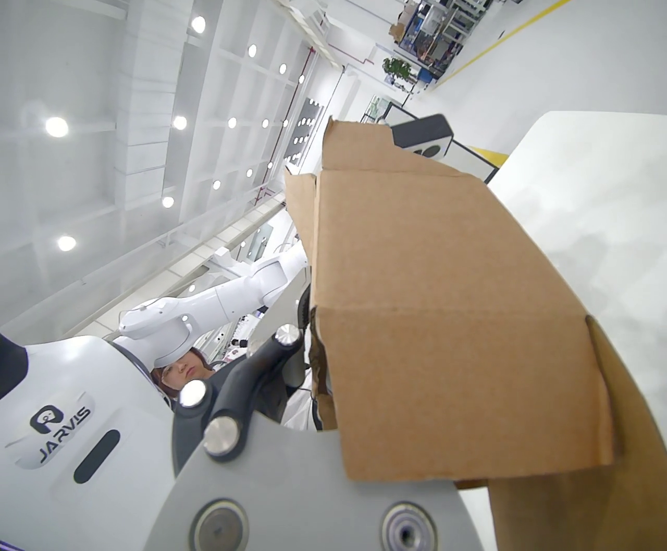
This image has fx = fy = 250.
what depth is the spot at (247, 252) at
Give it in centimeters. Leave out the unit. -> 613
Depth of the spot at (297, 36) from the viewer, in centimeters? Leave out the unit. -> 500
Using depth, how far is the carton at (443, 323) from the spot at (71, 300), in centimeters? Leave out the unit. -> 532
